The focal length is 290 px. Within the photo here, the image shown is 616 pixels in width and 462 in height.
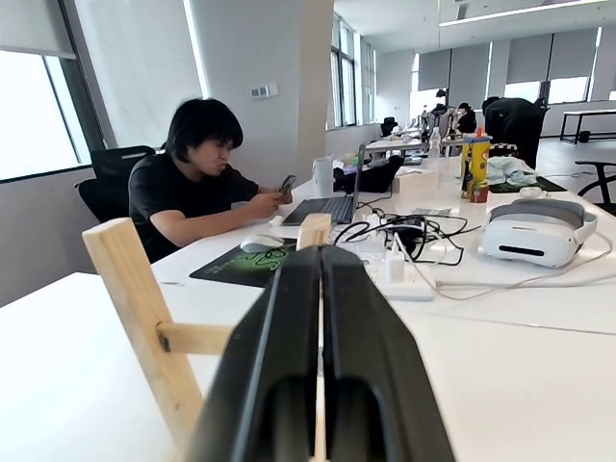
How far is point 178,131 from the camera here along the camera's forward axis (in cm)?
102.2

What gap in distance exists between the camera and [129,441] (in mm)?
314

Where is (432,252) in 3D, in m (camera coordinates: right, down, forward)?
(0.274, 0.020, 0.675)

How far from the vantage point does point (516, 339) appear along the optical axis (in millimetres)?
392

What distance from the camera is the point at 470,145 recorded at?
0.971 meters

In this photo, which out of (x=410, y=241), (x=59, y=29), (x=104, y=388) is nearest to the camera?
(x=104, y=388)

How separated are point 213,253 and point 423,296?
0.574 meters

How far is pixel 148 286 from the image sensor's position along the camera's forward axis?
0.750 feet

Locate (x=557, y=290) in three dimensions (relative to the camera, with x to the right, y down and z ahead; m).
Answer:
(0.406, 0.077, 0.486)

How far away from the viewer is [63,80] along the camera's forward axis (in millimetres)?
1610

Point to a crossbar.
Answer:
(144, 317)

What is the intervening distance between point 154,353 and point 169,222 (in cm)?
83.4

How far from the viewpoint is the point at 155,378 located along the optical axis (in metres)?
0.231

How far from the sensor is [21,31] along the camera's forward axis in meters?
1.376

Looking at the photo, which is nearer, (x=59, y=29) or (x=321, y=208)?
(x=321, y=208)

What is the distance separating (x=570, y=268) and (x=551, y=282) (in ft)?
0.251

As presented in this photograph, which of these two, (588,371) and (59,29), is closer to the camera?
(588,371)

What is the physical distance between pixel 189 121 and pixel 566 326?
1.128 m
